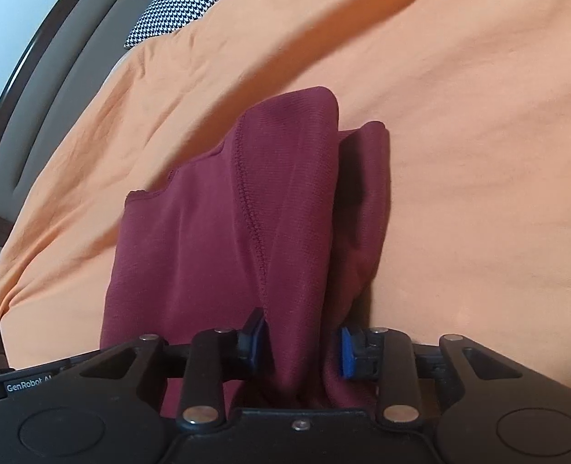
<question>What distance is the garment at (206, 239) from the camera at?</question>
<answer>Maybe 166 millimetres.</answer>
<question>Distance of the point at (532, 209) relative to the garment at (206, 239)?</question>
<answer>I get 142 millimetres.</answer>
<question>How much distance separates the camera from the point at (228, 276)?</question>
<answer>The depth is 145 millimetres.</answer>
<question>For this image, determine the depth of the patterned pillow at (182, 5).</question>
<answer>It's about 1046 millimetres away.</answer>
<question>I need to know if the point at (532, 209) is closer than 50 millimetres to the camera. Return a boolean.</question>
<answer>false</answer>
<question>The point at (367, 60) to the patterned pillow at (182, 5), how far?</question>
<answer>That's roughly 1220 millimetres.</answer>
